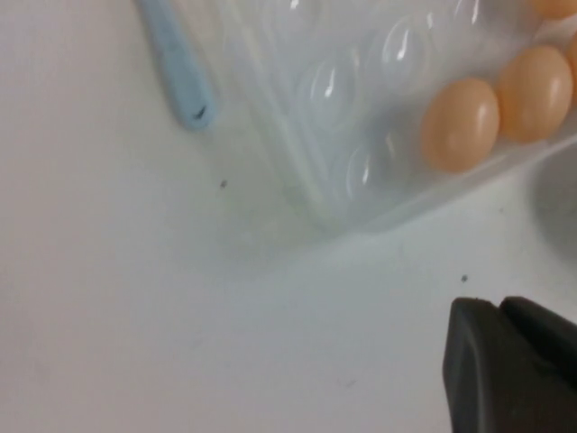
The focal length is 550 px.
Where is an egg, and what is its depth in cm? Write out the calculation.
Position in the image: (460, 128)
Endpoints: (449, 171), (472, 78)
Apparent size = √((472 − 449)² + (171 − 78)²) = 96 px
True size ≈ 5.3 cm
Distance from the camera = focal length × true size ÷ apparent size = 550 × 5.3 ÷ 96 = 30.4 cm
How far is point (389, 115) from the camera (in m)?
0.348
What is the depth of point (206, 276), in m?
0.353
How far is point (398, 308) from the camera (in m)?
0.348
